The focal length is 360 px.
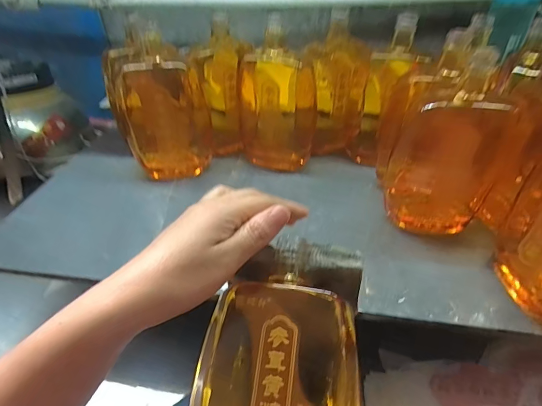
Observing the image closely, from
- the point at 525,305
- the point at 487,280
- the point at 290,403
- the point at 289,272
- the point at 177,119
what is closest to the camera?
the point at 290,403

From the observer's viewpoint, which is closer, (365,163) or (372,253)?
(372,253)

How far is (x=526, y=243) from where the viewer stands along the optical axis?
0.331 metres

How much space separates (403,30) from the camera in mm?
449

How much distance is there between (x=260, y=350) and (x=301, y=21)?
749mm

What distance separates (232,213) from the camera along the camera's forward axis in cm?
24.6

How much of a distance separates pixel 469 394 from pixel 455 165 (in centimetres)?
25.4

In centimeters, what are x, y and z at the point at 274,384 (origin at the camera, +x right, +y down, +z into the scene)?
(0.2, 12.5, 24.3)

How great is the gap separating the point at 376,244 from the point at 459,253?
0.313ft

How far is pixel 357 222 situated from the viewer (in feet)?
1.451

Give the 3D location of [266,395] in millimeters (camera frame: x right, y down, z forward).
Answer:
(-3, 131, 240)

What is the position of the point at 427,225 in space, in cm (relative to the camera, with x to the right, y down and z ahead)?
(19.3, 2.8, 43.9)

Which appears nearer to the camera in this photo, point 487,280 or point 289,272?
point 289,272

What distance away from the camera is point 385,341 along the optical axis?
1.453 feet

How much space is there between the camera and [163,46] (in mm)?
511

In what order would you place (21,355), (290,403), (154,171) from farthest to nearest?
1. (154,171)
2. (290,403)
3. (21,355)

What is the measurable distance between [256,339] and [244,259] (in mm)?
63

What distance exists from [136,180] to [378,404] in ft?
1.427

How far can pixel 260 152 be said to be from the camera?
1.815 ft

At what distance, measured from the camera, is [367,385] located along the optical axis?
0.406 metres

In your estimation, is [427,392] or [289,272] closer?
[289,272]

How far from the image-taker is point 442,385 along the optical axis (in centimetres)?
39.8

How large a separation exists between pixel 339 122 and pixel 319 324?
1.129ft
